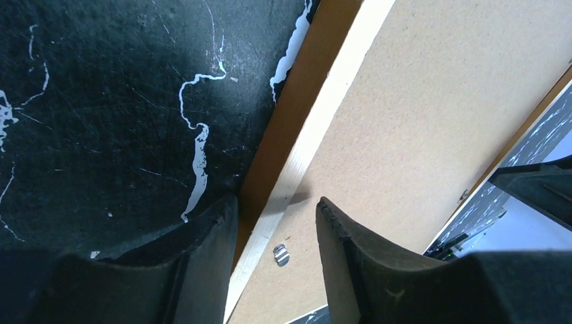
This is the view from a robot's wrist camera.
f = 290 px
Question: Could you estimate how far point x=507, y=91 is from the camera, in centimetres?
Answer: 23.7 centimetres, roughly.

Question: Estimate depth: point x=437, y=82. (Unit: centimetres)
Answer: Around 17.1 centimetres.

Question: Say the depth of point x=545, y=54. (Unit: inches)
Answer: The depth is 9.4 inches.

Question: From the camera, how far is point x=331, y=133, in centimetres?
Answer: I'd say 14.1 centimetres.

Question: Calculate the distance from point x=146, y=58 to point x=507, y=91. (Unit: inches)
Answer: That's roughly 10.8 inches.

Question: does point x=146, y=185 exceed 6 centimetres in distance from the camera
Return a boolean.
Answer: true

